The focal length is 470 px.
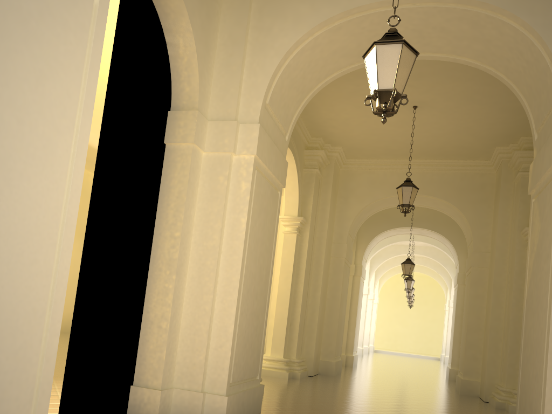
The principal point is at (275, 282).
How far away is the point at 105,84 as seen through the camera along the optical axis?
11.5m

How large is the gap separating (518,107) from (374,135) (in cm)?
351

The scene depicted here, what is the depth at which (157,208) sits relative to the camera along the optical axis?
612 centimetres

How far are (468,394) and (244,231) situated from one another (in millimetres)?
9595

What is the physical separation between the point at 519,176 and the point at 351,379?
6941mm

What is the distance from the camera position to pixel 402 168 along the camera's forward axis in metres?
14.1

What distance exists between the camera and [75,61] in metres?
3.03

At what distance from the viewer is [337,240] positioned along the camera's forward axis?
47.5 feet

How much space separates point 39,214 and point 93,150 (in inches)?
607

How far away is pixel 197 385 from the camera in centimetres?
601

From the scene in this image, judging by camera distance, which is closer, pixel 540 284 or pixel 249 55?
pixel 540 284

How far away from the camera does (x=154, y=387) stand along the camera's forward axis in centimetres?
584

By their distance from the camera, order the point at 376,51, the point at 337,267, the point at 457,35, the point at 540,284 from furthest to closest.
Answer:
the point at 337,267 → the point at 457,35 → the point at 540,284 → the point at 376,51

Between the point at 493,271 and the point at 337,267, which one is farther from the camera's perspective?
the point at 337,267

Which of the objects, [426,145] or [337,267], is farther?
[337,267]

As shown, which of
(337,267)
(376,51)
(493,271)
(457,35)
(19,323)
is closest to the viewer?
(19,323)

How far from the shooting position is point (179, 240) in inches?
235

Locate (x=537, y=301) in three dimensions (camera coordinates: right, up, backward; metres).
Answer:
(3.15, -0.23, -5.70)

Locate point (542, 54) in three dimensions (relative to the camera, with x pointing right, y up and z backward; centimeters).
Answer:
(314, 269, -557)

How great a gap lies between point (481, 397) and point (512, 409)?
6.38 ft

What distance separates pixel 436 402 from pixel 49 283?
32.0 ft

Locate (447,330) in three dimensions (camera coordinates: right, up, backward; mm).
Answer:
(10775, -3037, -29627)

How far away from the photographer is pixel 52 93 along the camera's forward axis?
2.87 m
